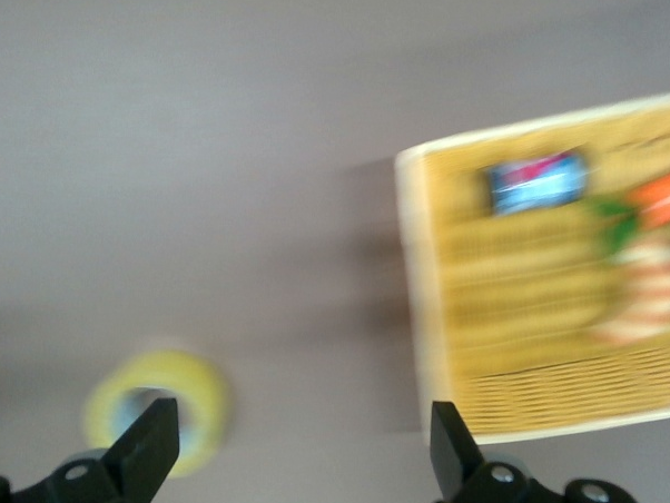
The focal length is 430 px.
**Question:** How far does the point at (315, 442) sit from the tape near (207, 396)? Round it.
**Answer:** 5 in.

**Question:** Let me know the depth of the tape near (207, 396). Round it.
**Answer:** 16 in.

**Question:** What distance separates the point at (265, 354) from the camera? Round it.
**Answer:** 17 in.

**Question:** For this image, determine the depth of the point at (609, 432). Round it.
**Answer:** 19 in.

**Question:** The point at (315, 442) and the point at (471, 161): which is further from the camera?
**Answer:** The point at (315, 442).

